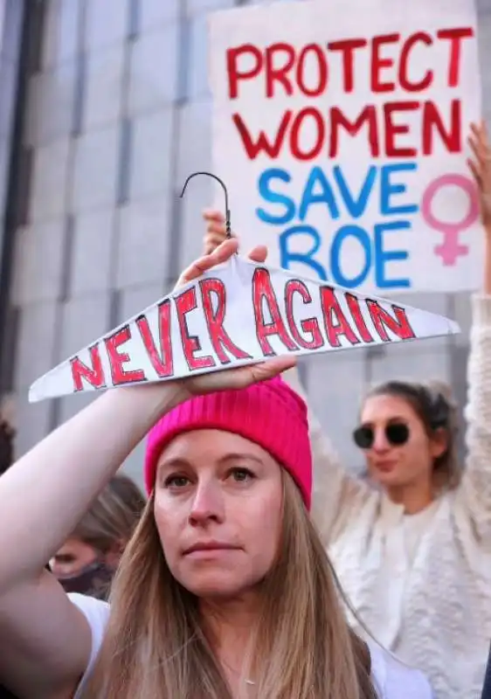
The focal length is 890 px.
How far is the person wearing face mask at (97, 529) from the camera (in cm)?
134.5
